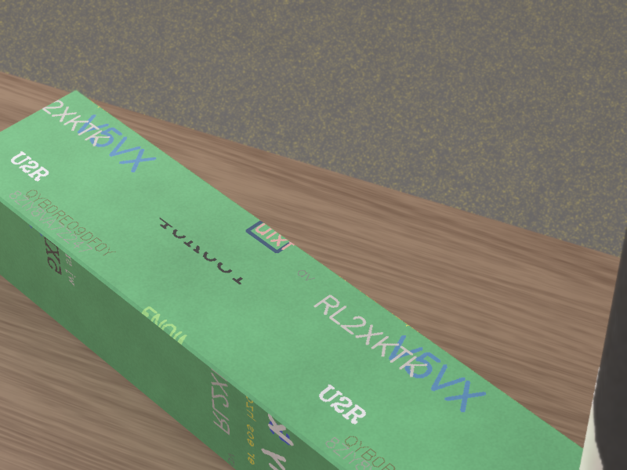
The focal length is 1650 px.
How far is the surface at 391,284 from me, looking through this camera?
50.4cm
Estimate the depth separation of the surface at 622,141 relative to the surface at 294,347.
138.6cm
What's the distance to the surface at 405,408 from the camera position?
42.1cm
Which is more close to camera, the surface at 135,328 or the surface at 604,110?
the surface at 135,328
How far is the surface at 545,135 from where the picture was taken?
182.8cm
